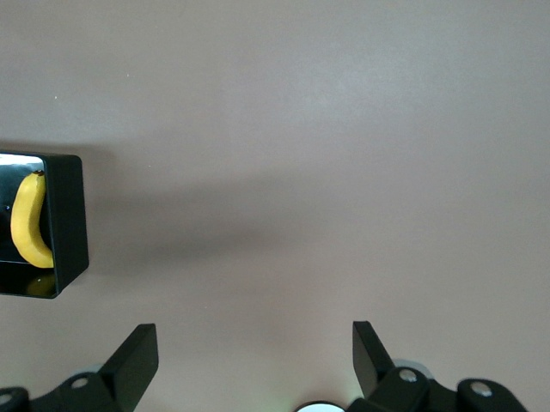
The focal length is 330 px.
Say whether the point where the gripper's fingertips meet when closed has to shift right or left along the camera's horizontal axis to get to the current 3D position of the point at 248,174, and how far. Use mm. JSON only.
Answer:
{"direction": "left", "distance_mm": 39}

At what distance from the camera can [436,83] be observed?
529mm

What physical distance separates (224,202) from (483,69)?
47.6 cm

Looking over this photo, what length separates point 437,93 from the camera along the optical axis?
1.748ft

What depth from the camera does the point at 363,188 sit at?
57.9 cm

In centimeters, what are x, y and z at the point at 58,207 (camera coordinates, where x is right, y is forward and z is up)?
(-36.3, 54.8, 0.0)

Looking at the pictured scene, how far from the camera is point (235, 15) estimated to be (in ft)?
1.724

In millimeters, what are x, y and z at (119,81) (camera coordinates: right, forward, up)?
(-268, 563, 216)

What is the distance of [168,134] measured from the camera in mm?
579

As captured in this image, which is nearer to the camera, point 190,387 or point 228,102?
point 228,102

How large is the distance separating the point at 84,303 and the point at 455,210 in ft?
2.428

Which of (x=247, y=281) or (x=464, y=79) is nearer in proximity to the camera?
(x=464, y=79)

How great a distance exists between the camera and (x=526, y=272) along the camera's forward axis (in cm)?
59.6

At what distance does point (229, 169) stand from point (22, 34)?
16.18 inches

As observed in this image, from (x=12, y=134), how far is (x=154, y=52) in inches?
12.15

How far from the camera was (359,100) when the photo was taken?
544mm

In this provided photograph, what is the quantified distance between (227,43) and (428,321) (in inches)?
24.36

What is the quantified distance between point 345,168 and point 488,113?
0.245 m

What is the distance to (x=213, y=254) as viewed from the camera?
630 millimetres

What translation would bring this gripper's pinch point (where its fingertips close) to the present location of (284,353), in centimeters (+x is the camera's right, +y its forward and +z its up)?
(2.6, 50.9, -23.7)

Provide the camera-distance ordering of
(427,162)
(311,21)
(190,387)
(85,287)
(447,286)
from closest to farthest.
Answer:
(311,21), (427,162), (447,286), (85,287), (190,387)

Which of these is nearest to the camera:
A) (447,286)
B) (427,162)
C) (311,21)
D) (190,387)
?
(311,21)

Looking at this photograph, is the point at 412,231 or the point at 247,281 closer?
the point at 412,231

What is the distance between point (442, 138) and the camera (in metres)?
0.550

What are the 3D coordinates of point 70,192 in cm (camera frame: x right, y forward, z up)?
(-36.1, 57.5, 2.6)

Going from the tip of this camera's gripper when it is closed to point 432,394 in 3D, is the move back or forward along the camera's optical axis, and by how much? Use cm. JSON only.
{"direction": "back", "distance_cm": 6.4}

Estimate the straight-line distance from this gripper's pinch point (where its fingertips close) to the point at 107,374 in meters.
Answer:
0.069
